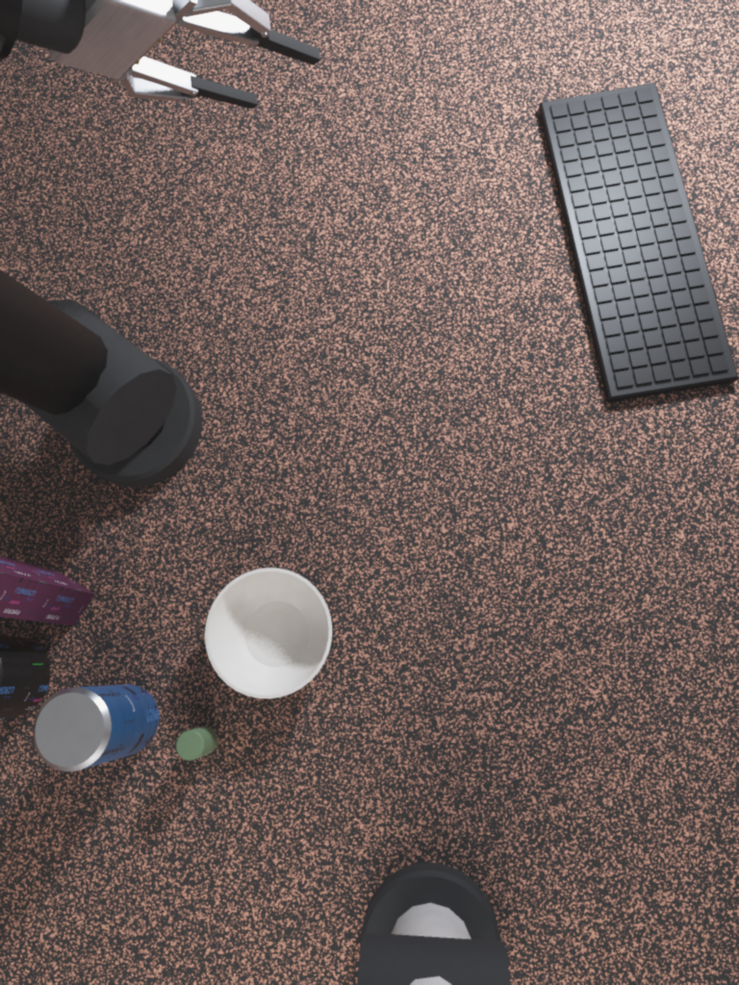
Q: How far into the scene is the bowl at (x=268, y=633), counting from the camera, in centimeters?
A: 72.9 cm
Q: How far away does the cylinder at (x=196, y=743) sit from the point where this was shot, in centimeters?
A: 66.8 cm
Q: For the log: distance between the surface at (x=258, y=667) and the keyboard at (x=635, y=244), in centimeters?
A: 58.1 cm
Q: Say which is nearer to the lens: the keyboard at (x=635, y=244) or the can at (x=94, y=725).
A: the can
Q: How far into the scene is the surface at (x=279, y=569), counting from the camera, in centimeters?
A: 70.1 cm
